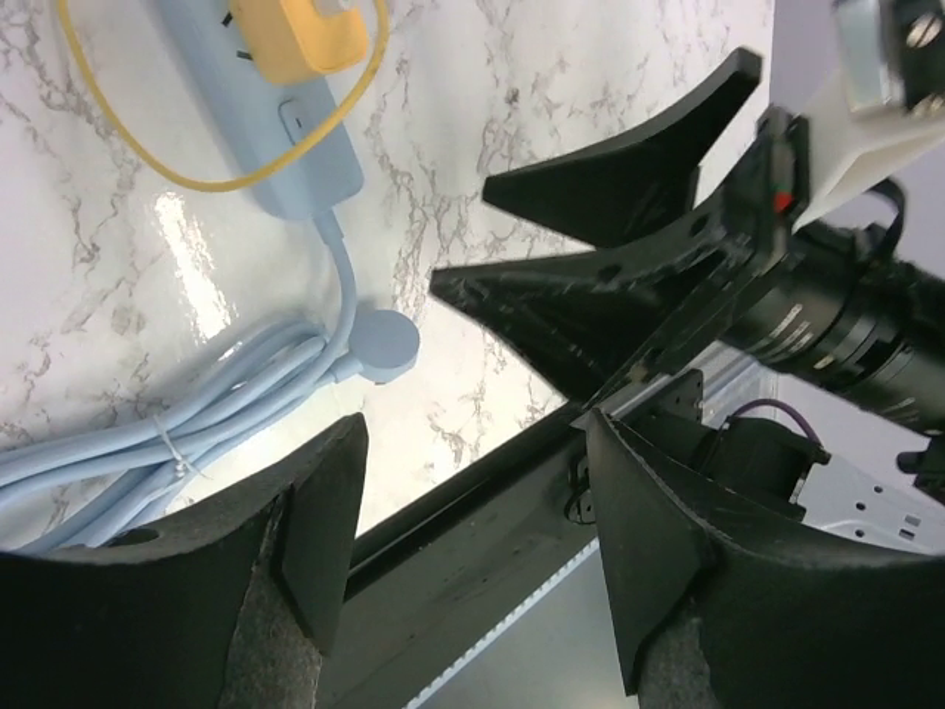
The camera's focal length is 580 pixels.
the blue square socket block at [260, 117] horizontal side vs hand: left
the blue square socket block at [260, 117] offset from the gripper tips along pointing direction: 14.2 cm
